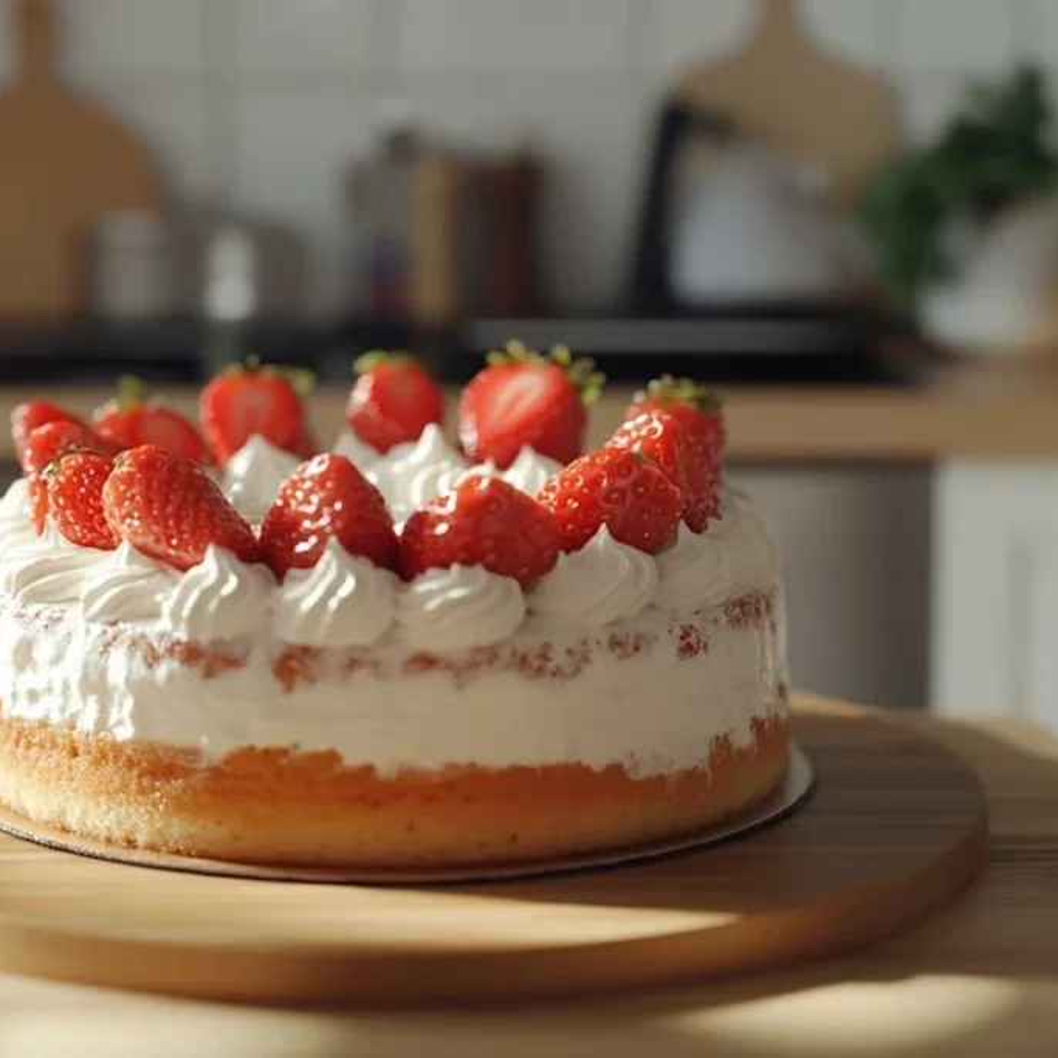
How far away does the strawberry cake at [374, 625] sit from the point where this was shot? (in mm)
956 mm

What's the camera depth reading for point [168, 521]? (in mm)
964 mm

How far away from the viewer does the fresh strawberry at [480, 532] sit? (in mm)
957 mm

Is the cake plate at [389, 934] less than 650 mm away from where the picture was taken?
no

